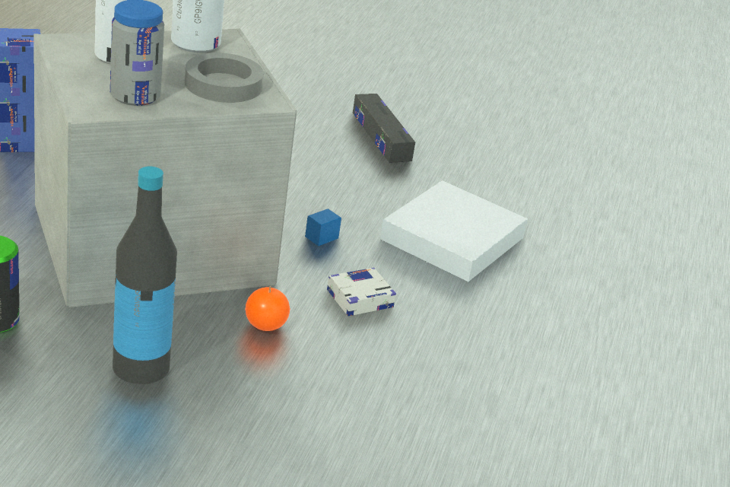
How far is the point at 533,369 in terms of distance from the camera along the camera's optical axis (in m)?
1.800

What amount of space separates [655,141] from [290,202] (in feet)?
2.663

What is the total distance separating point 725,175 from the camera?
7.882 feet

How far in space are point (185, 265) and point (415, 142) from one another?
2.222 ft

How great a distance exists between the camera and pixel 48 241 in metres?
1.887

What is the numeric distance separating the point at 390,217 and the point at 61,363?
60.5cm

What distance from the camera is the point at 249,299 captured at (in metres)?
1.775

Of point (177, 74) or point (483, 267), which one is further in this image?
point (483, 267)

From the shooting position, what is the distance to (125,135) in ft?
5.440

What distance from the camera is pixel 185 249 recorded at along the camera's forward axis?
1794 mm

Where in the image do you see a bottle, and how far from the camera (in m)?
(144, 288), 1.574 m

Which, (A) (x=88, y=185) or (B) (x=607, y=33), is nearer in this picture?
(A) (x=88, y=185)

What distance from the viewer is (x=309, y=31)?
271.4 cm

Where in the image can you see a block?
[322,227]

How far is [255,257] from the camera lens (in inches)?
72.78

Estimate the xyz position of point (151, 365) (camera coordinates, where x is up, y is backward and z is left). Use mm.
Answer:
(-160, -1645, 280)

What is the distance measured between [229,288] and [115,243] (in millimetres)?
198

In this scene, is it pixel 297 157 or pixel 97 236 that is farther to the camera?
pixel 297 157

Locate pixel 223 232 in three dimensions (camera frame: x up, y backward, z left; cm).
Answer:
(1.6, -180.2, 20.4)
